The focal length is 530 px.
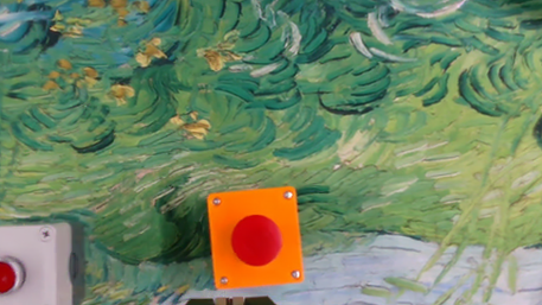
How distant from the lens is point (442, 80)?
0.519m

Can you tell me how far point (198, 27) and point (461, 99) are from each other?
0.840 ft

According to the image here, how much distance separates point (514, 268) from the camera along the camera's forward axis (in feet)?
1.661

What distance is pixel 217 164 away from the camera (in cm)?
49.8

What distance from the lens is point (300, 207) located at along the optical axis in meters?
0.500

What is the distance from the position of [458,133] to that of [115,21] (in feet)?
1.110

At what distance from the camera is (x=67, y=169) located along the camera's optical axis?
0.488 metres

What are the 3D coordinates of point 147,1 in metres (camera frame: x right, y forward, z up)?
(-0.117, 0.507, 0.143)

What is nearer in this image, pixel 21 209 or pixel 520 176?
pixel 21 209

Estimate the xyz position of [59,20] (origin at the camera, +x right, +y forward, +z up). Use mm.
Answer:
(-199, 500, 124)

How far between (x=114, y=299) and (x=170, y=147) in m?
0.149

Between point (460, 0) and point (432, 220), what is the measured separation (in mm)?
209

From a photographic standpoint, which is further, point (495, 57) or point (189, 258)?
point (495, 57)

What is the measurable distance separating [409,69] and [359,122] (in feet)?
0.226

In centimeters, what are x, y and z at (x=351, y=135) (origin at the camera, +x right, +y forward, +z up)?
(7.5, 50.9, 1.5)

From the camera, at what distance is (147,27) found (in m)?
0.504

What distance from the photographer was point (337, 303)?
49.4 centimetres

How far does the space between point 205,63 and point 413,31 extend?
0.650 feet

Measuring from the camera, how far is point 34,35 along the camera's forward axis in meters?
0.497

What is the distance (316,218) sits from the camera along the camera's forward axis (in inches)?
19.67
